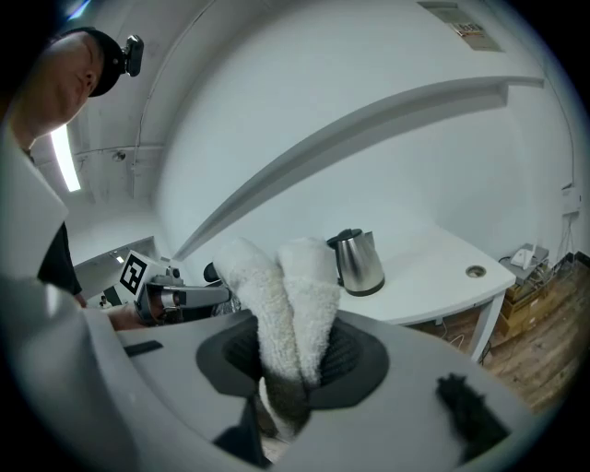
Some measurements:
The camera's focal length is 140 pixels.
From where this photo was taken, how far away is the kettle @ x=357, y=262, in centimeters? 40.4 cm.
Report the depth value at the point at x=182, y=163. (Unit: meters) 1.245 m.
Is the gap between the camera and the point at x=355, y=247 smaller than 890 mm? Yes.
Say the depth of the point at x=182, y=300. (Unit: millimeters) 157 mm.
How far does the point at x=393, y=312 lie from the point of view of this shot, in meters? 0.297 m.
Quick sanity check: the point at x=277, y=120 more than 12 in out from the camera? Yes.
